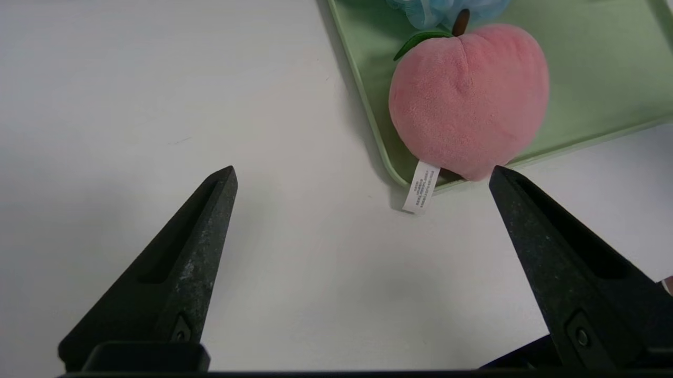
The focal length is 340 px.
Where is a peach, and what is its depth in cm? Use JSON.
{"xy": [467, 99], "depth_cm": 21.8}
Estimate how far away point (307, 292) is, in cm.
25.4
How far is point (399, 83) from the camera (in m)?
0.242
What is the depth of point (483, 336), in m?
0.271
